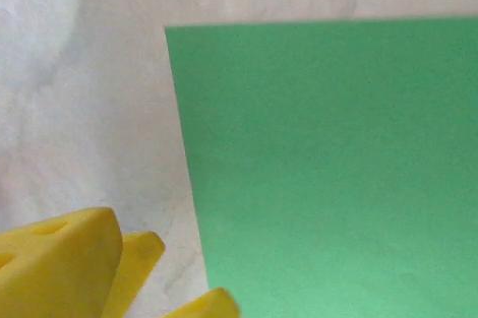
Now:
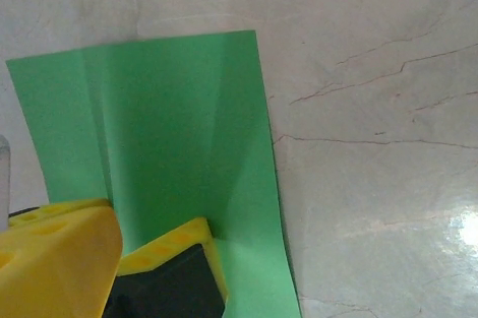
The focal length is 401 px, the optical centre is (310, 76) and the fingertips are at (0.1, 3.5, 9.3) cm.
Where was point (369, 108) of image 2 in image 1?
out of view
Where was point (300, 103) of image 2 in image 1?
out of view
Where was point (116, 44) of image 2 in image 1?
[322, 18]
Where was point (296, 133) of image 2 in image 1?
out of view
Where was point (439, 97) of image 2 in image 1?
out of view
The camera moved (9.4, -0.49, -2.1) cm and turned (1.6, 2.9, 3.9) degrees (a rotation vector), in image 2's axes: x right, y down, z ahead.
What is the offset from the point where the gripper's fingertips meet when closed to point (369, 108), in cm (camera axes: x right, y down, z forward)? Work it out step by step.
Match in image 1: out of view, so can't triangulate
Depth ≈ 15.2 cm
Right of the camera = (x − centre x) × depth / focal length = (369 − 310) × 15.2 / 401 = 2.2 cm
Down from the camera = (y − centre y) × depth / focal length = (108 − 76) × 15.2 / 401 = 1.2 cm
From the fingertips = (right, down, depth) − fingertips = (2.2, 1.2, 15.2) − (0.1, 3.5, 9.3) = (2.1, -2.3, 5.9) cm
If I closed now, would that point be between the fingertips? no
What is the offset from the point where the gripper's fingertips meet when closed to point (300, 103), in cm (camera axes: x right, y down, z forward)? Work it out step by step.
Match in image 1: out of view, so can't triangulate
Depth ≈ 16.5 cm
Right of the camera = (x − centre x) × depth / focal length = (300 − 310) × 16.5 / 401 = -0.4 cm
Down from the camera = (y − centre y) × depth / focal length = (103 − 76) × 16.5 / 401 = 1.1 cm
From the fingertips = (right, down, depth) − fingertips = (-0.4, 1.1, 16.5) − (0.1, 3.5, 9.3) = (-0.5, -2.4, 7.2) cm
If I closed now, would that point be between the fingertips? no
